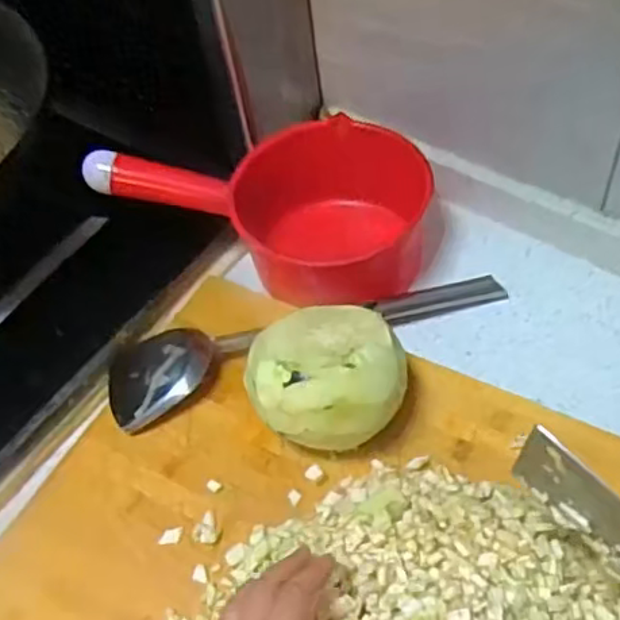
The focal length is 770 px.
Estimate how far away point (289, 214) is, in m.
0.62
